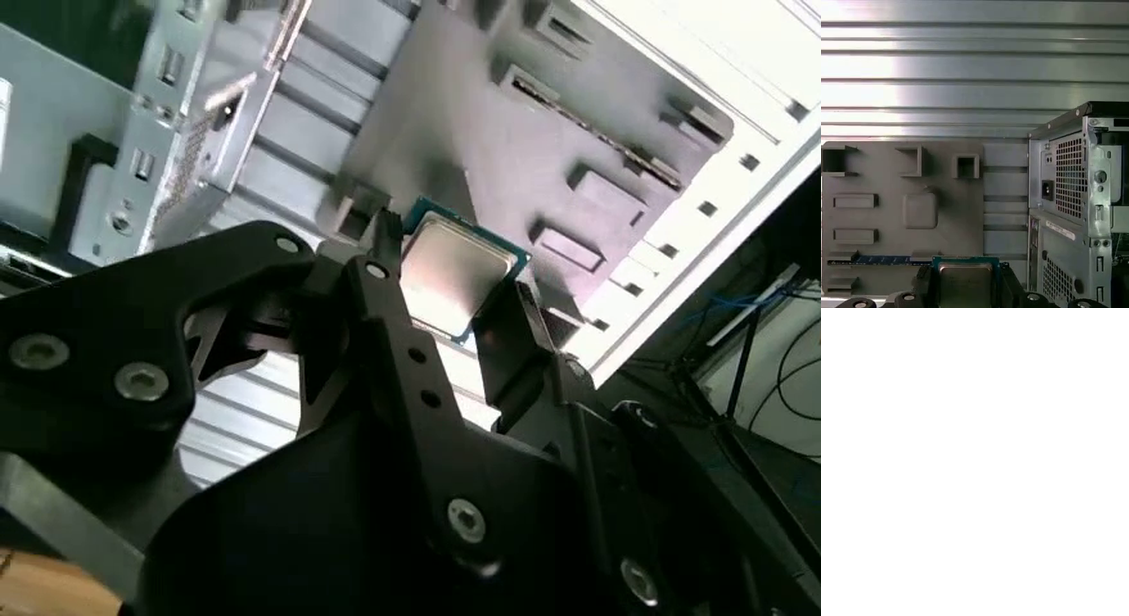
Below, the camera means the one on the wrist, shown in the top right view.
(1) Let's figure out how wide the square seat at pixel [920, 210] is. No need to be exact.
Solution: 0.03 m
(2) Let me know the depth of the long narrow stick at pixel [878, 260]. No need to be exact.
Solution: 0.35 m
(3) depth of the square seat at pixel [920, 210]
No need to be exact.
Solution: 0.23 m
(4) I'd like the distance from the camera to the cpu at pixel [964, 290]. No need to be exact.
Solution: 0.15 m
